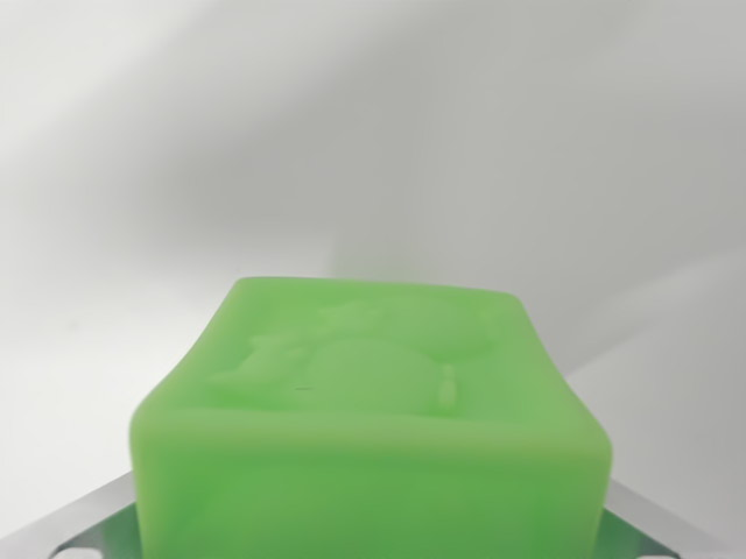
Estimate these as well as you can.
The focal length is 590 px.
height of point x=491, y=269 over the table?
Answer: It's 0.0 centimetres up.
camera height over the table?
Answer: The camera is at 14.1 centimetres.
